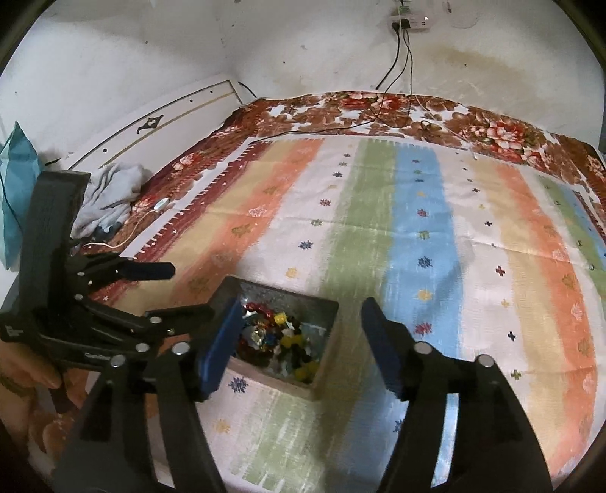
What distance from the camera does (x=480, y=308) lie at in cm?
24.0

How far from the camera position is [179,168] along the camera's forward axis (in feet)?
2.366

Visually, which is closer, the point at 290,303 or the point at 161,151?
the point at 290,303

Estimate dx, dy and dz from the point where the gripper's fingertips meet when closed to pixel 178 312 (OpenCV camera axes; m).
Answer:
(-0.084, 0.009, 0.006)

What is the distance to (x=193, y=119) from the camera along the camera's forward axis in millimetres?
901

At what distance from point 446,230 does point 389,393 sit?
287mm

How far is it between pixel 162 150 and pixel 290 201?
72.1cm

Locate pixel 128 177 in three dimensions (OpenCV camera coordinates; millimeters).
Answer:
(-551, -213, 561)

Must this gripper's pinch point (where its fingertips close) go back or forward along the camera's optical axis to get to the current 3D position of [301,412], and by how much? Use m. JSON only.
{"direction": "forward", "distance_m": 0.070}

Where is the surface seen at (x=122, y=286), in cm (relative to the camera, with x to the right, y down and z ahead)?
(-35.4, 8.0, 35.1)

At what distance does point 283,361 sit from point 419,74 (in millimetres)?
1145

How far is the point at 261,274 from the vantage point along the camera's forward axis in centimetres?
34.8

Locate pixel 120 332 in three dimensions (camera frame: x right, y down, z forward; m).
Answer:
(-0.101, 0.048, 0.092)

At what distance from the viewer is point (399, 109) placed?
2.609 feet

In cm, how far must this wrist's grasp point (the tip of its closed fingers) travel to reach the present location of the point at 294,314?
15.0

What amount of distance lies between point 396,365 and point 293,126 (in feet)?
2.993

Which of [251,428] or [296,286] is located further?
[296,286]

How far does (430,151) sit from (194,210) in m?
0.664

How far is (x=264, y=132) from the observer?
834 millimetres

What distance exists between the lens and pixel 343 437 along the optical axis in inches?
6.78

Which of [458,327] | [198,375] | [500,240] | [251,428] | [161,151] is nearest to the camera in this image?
[198,375]

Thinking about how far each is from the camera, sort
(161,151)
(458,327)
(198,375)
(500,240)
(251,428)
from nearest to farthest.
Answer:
1. (198,375)
2. (251,428)
3. (458,327)
4. (500,240)
5. (161,151)

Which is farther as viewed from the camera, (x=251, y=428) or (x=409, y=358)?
(x=251, y=428)

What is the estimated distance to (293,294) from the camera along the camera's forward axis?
241 millimetres

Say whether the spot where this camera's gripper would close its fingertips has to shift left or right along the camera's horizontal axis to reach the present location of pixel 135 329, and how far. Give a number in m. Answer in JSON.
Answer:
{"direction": "left", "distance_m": 0.093}

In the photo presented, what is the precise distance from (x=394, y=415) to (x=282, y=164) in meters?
0.604

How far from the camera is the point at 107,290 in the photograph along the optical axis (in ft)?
1.096
